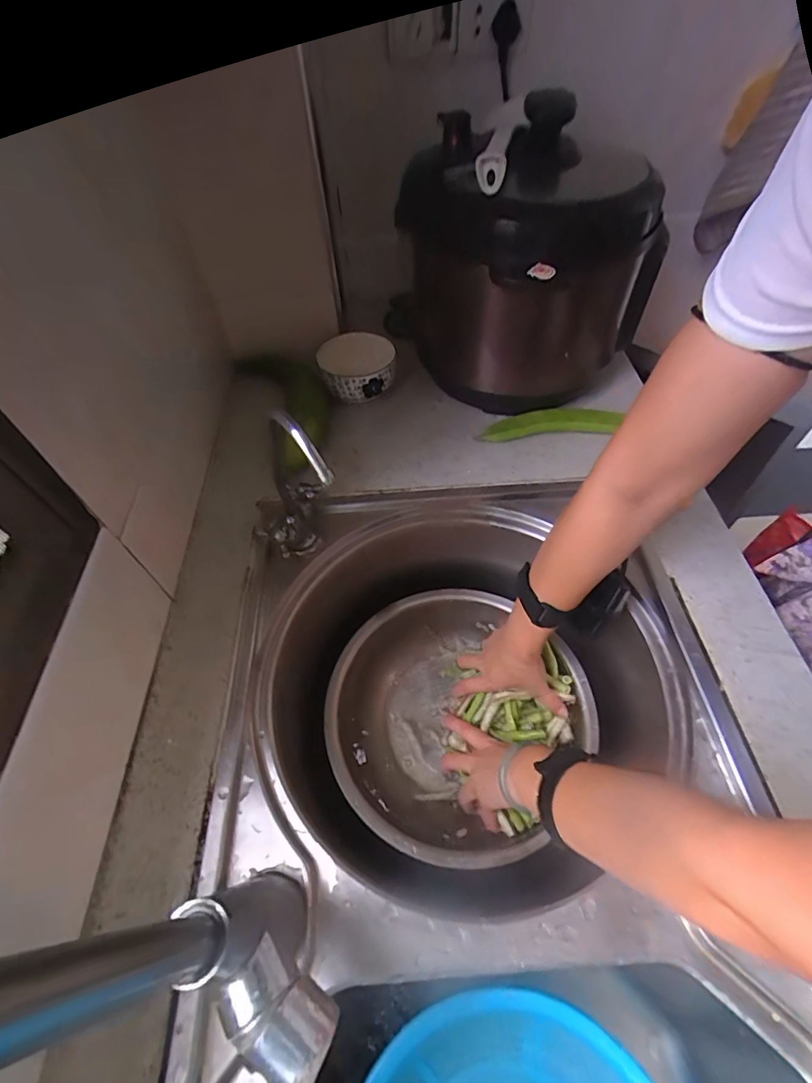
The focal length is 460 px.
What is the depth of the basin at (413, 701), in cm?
55.0
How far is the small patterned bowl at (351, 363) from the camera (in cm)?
63.1
